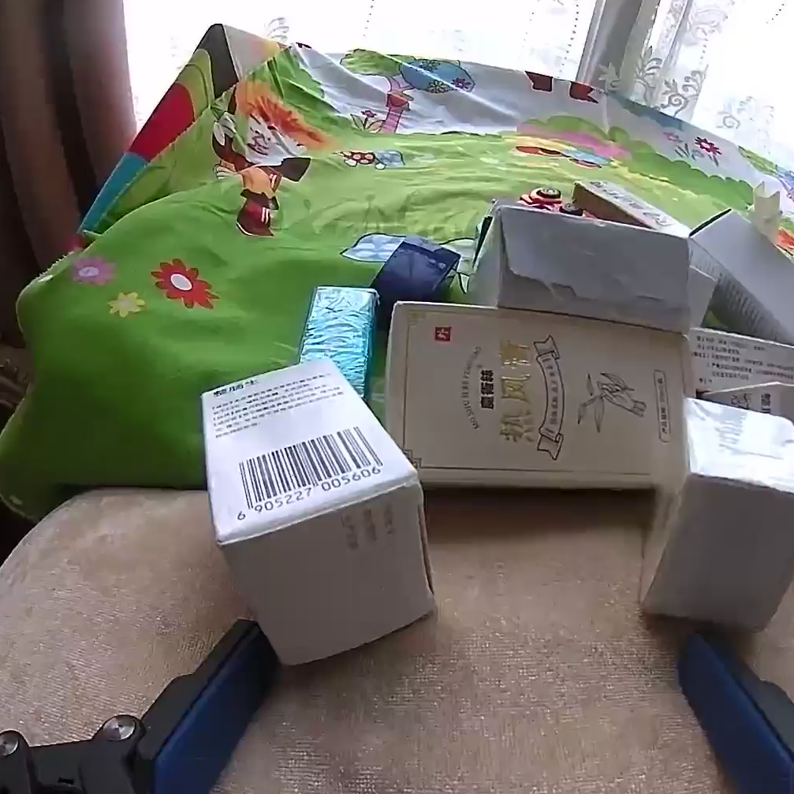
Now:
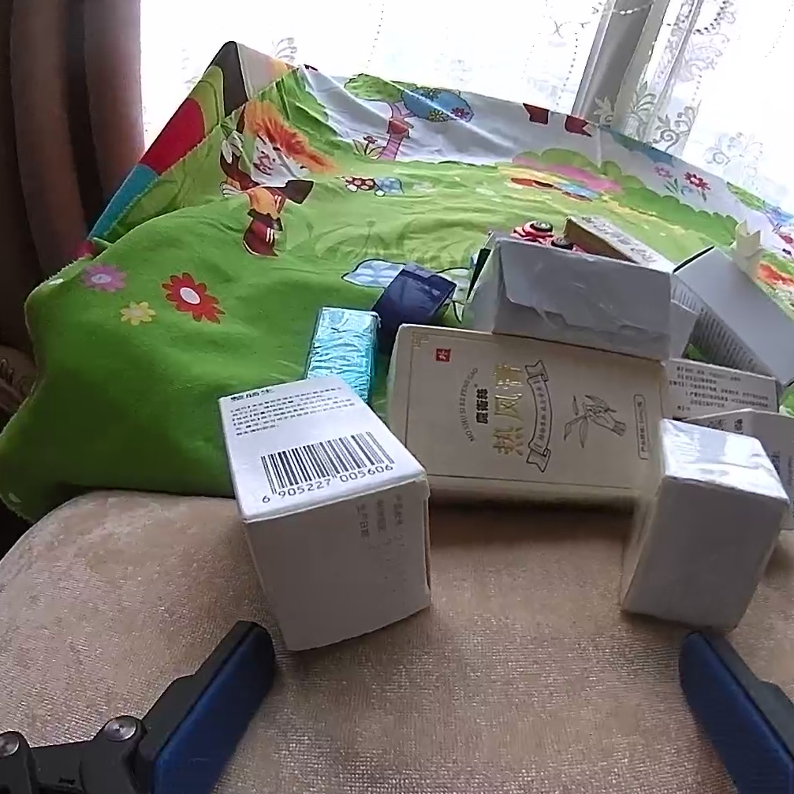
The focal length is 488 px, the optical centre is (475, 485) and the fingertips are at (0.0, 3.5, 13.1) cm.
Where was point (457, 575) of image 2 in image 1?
[464, 573]
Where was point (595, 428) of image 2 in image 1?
[612, 409]
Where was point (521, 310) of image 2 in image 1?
[526, 283]
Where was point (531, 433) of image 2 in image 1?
[542, 417]
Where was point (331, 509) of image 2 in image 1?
[313, 523]
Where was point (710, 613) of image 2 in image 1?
[741, 613]
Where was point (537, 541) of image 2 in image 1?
[551, 531]
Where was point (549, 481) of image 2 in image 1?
[563, 469]
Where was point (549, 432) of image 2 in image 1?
[561, 415]
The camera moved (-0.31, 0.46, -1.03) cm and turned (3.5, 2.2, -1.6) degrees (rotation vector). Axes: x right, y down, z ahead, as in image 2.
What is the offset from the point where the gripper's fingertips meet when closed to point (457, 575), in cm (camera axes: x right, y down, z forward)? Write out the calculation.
In image 1: (464, 573)
Lens distortion: small
Without the rotation = (464, 573) rotated by (-3.5, -2.2, 1.6) degrees = (442, 604)
Parallax in y = 604 - 575 = 29 px
Pixels from centre = 604 - 485 = 119 px
Depth = (focal length * move down - pixels from centre * move ahead) / parallax = (488 * 0.46 - 119 * (-1.03)) / 29 = (224.48 - (-122.57)) / 29 = 347.05 / 29 = 12.0 cm
Right of the camera = (x - centre x) * depth / focal length = (457 - 475) * 12.0 / 488 = -0.4 cm
Down from the camera = (y - centre y) * depth / focal length = (575 - 485) * 12.0 / 488 = 2.2 cm
Offset = (right, down, depth) - fingertips = (-0.4, 2.2, 12.0) - (0.0, 3.5, 13.1) = (-0.4, -1.3, -1.1) cm
Between the fingers? maybe
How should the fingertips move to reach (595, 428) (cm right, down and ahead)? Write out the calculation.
In image 1: (612, 409)
Lens distortion: too large to triangulate
Depth: about 15.2 cm
Right of the camera = (x - centre x) * depth / focal length = (595 - 475) * 15.2 / 488 = 3.7 cm
Down from the camera = (y - centre y) * depth / focal length = (428 - 485) * 15.2 / 488 = -1.8 cm
Offset = (right, down, depth) - fingertips = (3.7, -1.8, 15.2) - (0.0, 3.5, 13.1) = (3.7, -5.3, 2.1) cm
Between the fingers? no
